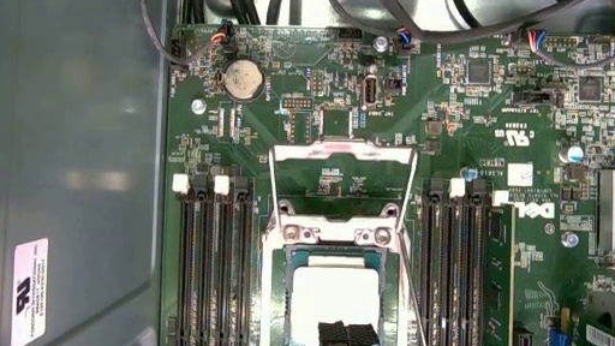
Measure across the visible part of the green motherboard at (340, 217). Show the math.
Actual size ~ 22.5 cm
Opposite edges: (165, 216), (597, 220)
Size in pixels = sqrt((597 - 165)**2 + (220 - 216)**2) = 432 px
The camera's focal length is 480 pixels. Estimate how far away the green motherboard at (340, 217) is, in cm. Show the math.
Distance = focal length * actual size / size in pixels = 480 * 22.5 / 432 = 25.0 cm
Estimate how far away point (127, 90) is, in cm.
20.7
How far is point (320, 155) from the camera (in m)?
0.241
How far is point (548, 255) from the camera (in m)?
0.244
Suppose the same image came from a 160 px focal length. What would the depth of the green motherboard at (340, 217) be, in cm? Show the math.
Distance = focal length * actual size / size in pixels = 160 * 22.5 / 432 = 8.3 cm
